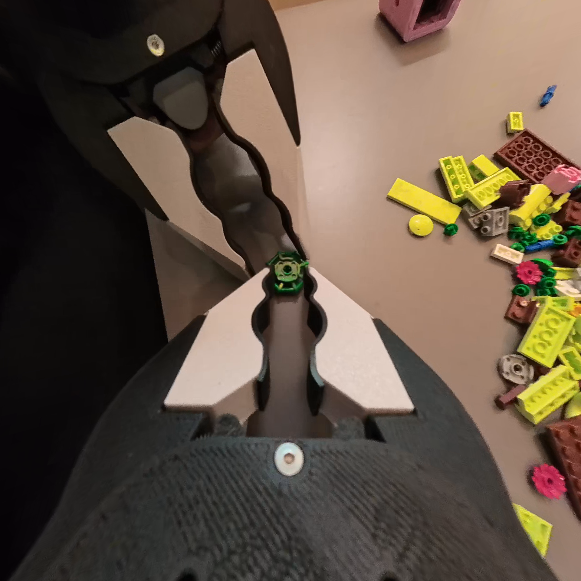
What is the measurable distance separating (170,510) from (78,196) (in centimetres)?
19.5

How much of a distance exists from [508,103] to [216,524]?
300mm

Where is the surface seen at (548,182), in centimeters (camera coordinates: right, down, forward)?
(17.0, -7.1, 16.1)

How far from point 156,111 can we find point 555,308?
0.237 metres

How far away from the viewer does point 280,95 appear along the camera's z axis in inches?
4.38

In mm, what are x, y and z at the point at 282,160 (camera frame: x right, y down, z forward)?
(-4, -66, 123)

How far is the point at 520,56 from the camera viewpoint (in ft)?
0.660

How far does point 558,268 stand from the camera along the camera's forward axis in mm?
153

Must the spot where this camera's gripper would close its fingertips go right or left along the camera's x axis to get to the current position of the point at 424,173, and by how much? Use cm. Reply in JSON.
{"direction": "right", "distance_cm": 9.8}

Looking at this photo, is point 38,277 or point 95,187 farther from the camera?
point 95,187

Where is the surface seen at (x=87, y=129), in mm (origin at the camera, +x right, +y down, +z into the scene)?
(-83, -66, 99)

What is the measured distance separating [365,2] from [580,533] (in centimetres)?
40.9

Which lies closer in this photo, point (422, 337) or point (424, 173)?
point (422, 337)

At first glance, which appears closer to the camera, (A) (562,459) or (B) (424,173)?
(A) (562,459)

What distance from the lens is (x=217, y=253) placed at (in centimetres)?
13.7

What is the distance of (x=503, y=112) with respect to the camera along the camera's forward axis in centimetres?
18.8

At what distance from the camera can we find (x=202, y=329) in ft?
0.288

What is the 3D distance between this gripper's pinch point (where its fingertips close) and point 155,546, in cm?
12.8

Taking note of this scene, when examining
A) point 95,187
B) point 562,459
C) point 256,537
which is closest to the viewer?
point 256,537

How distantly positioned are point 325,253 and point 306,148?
8.8 centimetres

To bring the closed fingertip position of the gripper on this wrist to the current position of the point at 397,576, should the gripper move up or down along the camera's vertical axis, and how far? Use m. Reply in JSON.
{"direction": "down", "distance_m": 0.058}

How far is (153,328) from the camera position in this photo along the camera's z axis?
16.2 cm

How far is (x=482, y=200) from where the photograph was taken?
0.522 ft

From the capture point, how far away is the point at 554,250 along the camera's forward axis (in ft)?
0.522

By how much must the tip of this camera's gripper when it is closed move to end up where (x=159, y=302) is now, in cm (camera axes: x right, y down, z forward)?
(-9.1, 2.3, 1.7)

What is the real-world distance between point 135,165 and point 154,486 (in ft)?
0.394

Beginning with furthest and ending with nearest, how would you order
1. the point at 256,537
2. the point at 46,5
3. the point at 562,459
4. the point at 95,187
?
1. the point at 95,187
2. the point at 562,459
3. the point at 46,5
4. the point at 256,537
